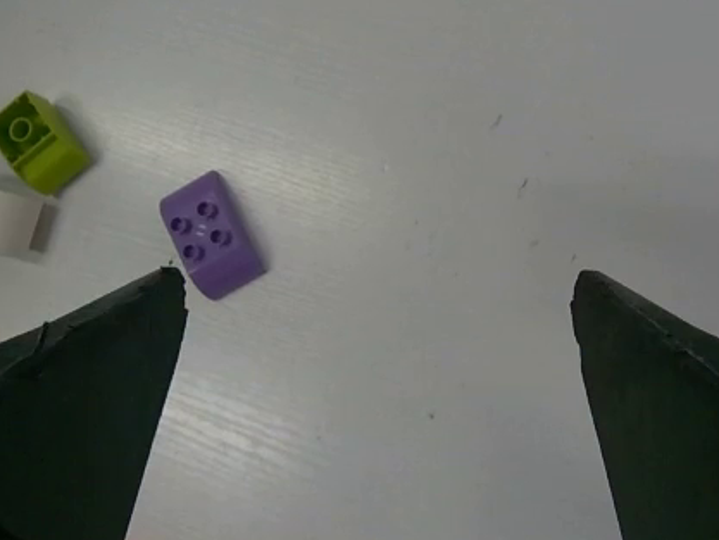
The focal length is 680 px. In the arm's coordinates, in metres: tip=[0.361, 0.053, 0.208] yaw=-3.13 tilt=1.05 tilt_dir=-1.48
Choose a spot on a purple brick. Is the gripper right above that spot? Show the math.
Purple brick: at (211, 235)
Where the gripper would land: (449, 304)
Gap right in the image ≈ -0.119 m
Gap up in the image ≈ 0.034 m
Image right, in the arm's axes = (cos(yaw), sin(yaw)) = (cos(-3.13), sin(-3.13)) = (-1.000, -0.012)
Image up, in the arm's axes = (-sin(yaw), cos(yaw)) = (0.012, -1.000)
Move = gap right · image right + gap up · image up = -0.119 · (-1.000, -0.012) + 0.034 · (0.012, -1.000) = (0.119, -0.033) m
Goal = tip + move = (0.361, 0.053) + (0.119, -0.033) = (0.480, 0.020) m
Distance to move = √(0.119² + (-0.033)²) = 0.123 m
Lined up (within 0.02 m)? 0.123 ≥ 0.02, so no
